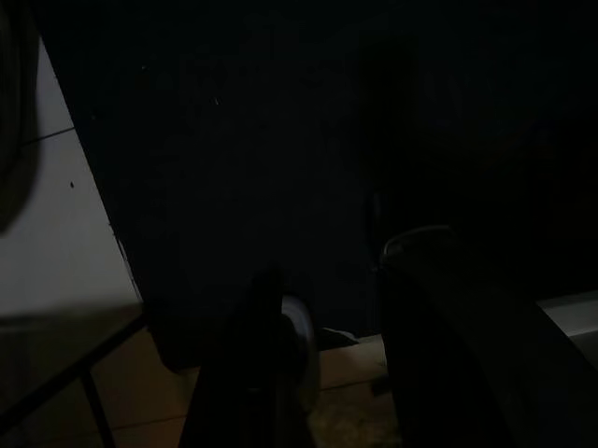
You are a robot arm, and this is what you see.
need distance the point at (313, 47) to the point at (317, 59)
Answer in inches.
about 0.7 in
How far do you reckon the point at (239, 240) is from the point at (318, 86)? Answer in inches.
about 10.8 in
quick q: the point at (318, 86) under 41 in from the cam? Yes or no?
yes
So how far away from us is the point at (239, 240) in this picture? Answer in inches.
about 25.0 in
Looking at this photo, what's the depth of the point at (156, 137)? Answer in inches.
about 24.0 in
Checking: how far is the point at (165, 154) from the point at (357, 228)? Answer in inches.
about 13.0 in
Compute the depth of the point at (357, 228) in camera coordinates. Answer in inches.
about 24.0 in
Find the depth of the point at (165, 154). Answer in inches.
about 24.2 in
